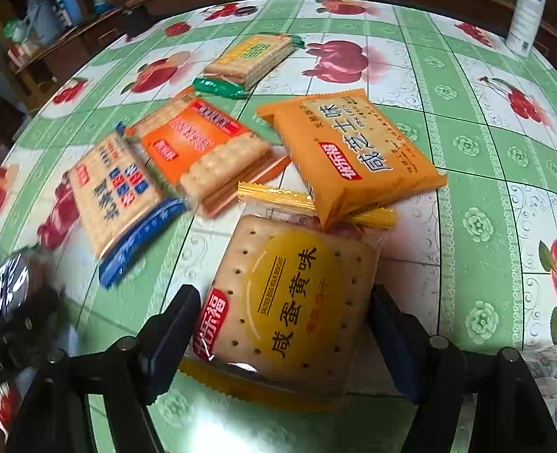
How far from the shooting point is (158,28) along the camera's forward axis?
1.149 feet

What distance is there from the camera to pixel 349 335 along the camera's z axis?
9.6cm

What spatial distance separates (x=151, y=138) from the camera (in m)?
0.162

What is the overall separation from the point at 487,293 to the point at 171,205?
0.587ft

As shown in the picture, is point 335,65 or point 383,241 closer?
point 383,241

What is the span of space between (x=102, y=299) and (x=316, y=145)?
0.500 ft

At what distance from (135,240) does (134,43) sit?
0.414 meters

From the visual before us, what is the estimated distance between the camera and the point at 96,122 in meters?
0.227

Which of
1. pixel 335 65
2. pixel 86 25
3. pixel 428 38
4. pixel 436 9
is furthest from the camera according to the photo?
pixel 86 25

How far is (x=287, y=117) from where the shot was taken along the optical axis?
0.151 m

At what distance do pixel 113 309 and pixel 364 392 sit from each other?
0.139m

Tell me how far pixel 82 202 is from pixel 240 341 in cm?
14.1

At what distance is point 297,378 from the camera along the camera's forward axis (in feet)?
0.290

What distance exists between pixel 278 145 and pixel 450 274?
12.8 cm

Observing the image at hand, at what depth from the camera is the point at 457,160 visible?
0.490 feet

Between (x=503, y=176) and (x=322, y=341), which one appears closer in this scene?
(x=322, y=341)

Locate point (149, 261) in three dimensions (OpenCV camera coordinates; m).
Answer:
(-0.074, 0.020, 0.143)

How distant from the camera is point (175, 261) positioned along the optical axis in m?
0.141

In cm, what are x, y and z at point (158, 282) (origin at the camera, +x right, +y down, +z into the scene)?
(-6.6, 3.1, 13.6)

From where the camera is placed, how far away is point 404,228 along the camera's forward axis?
13.3 cm

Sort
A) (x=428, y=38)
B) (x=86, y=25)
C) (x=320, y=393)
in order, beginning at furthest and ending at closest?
1. (x=86, y=25)
2. (x=428, y=38)
3. (x=320, y=393)

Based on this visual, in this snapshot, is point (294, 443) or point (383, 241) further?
point (383, 241)

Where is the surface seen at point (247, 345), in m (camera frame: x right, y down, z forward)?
(-0.011, 0.044, 0.094)
